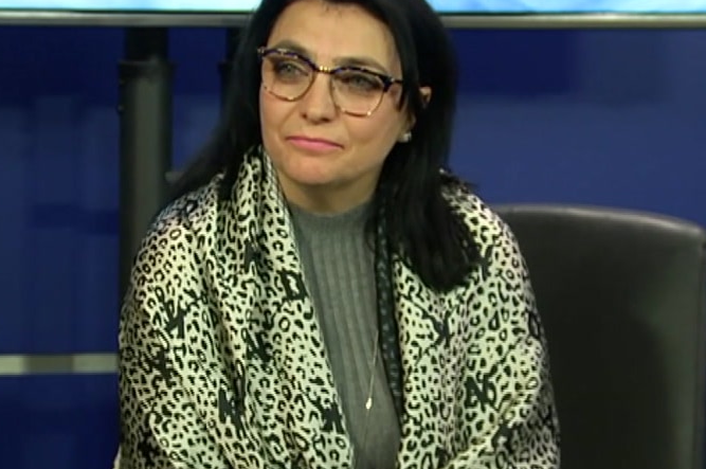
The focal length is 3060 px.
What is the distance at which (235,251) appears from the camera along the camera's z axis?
3353 millimetres

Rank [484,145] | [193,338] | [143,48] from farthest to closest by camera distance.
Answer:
[484,145]
[143,48]
[193,338]

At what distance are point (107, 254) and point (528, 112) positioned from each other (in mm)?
821

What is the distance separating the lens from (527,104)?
5.62 m

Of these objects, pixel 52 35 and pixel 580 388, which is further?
pixel 52 35

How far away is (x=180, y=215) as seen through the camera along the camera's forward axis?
11.3 ft

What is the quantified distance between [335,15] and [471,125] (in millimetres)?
2273

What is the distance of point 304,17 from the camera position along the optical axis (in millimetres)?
3372

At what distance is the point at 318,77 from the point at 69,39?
2132mm

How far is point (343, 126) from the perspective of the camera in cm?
334

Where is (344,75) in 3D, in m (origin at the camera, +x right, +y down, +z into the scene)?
(-0.01, -0.17, 3.33)

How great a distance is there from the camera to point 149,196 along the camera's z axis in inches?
186

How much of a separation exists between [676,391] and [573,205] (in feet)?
1.02

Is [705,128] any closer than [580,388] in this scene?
No

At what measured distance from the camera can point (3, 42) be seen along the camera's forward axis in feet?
17.5

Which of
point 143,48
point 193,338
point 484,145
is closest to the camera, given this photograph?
point 193,338

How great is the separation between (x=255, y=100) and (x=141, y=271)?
0.27 m

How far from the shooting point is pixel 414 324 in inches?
134

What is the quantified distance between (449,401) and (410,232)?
8.5 inches

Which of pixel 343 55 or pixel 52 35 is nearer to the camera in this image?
pixel 343 55

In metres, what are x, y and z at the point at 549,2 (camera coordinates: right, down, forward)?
(0.31, -0.37, 4.85)

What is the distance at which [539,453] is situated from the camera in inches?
139

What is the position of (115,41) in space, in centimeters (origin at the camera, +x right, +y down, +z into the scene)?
(-42, -34, 542)
